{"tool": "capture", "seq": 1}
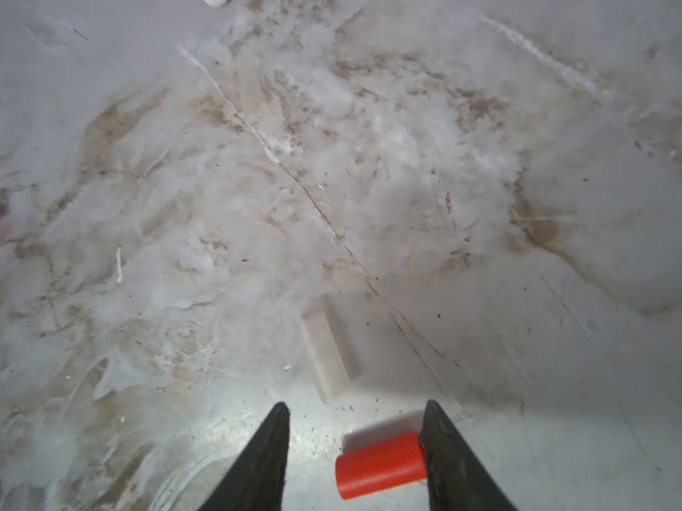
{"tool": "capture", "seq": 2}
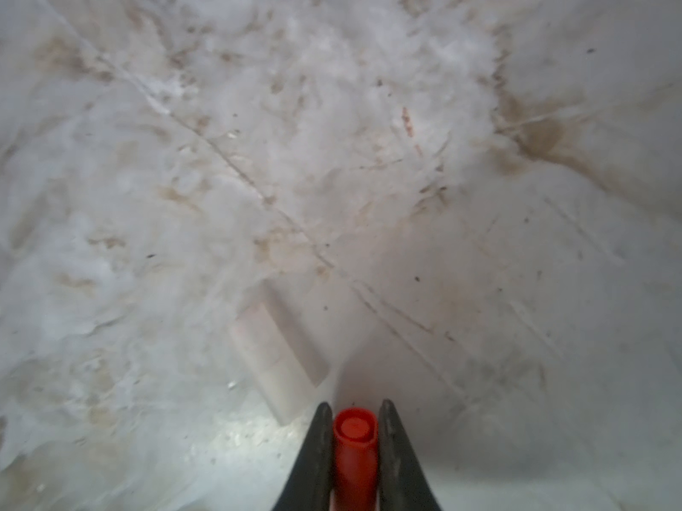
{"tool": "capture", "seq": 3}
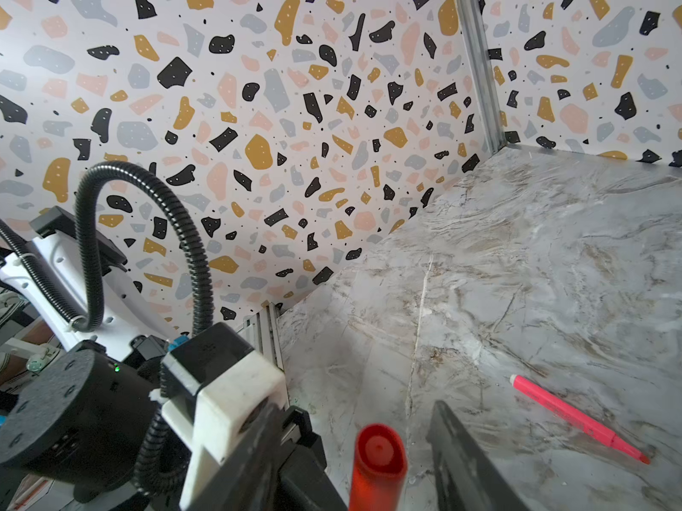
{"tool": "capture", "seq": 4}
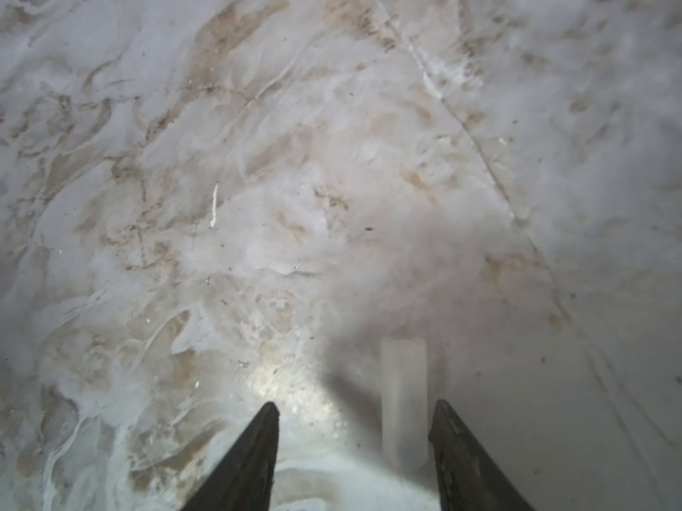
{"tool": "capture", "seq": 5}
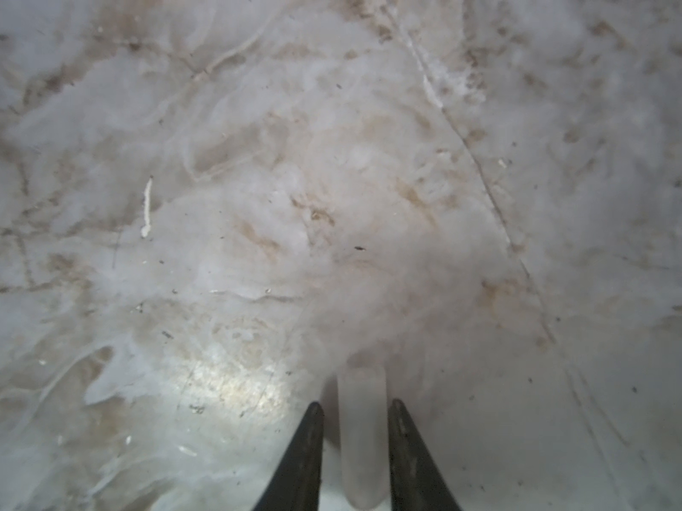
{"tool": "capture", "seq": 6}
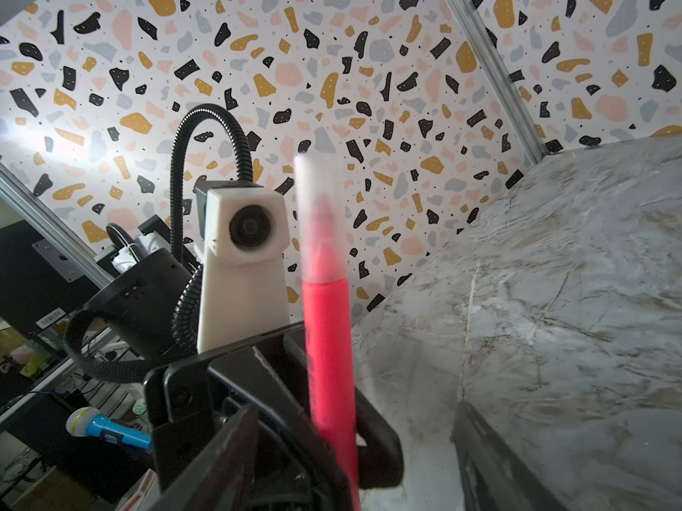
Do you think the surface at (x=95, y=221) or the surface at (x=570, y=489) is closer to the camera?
surface at (x=570, y=489)
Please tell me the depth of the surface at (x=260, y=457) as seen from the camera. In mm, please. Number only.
118
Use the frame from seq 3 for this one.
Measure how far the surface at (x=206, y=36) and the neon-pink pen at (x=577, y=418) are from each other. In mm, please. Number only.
757
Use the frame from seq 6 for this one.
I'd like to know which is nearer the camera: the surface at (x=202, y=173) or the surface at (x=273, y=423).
surface at (x=273, y=423)
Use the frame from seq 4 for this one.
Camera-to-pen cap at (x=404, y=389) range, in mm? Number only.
102
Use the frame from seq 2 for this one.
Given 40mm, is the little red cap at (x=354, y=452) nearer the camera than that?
No.
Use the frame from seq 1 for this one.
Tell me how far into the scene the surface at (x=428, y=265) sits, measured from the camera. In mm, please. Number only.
132
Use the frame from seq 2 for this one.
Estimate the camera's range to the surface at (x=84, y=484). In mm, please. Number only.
122
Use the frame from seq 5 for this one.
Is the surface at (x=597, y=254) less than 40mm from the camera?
No.
